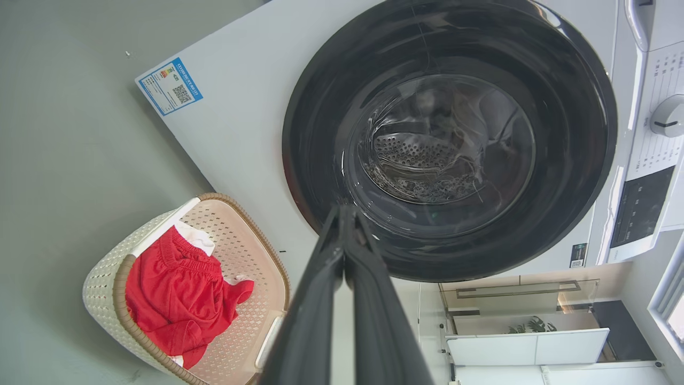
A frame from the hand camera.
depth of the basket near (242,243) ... 49 centimeters
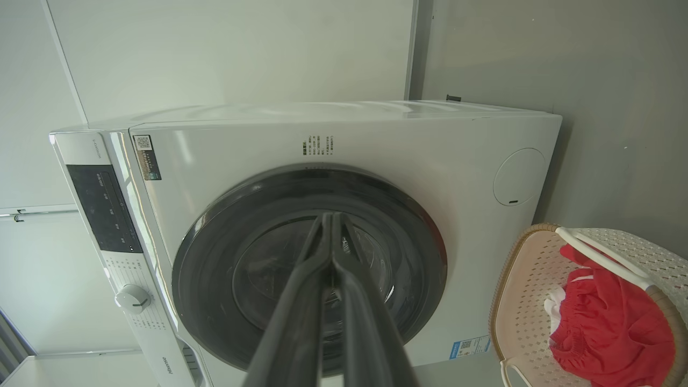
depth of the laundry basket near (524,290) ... 47 centimeters
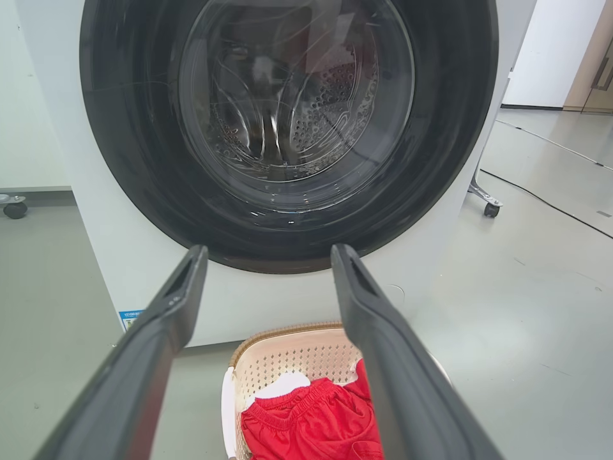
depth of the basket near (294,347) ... 51 centimeters
